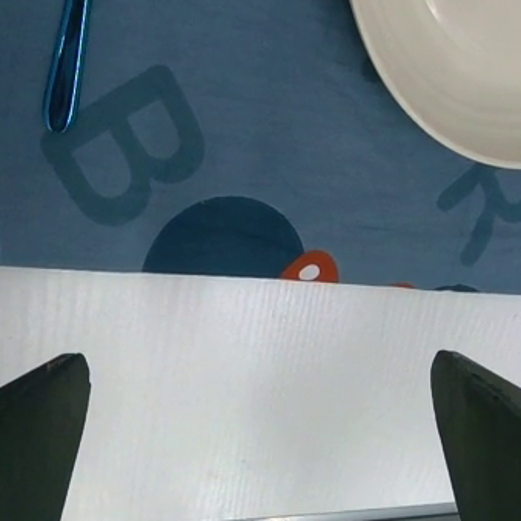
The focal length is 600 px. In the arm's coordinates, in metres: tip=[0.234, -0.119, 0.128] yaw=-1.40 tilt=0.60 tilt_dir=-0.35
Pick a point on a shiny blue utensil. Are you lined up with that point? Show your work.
Shiny blue utensil: at (73, 34)
Where the gripper would land if lowered straight down: (174, 245)
Offset right in the image: about -0.032 m
Offset up in the image: about 0.081 m
Image right, in the arm's axes = (cos(yaw), sin(yaw)) = (cos(-1.40), sin(-1.40)) = (0.170, -0.985)
Image up, in the arm's axes = (-sin(yaw), cos(yaw)) = (0.985, 0.170)
Move = offset right * image right + offset up * image up = -0.032 * (0.170, -0.985) + 0.081 * (0.985, 0.170) = (0.074, 0.045) m
New position = tip + move = (0.234, -0.119) + (0.074, 0.045) = (0.308, -0.074) m
Distance to move = sqrt(0.074^2 + 0.045^2) = 0.087 m
Lined up (within 0.02 m)? 0.087 >= 0.02, so no
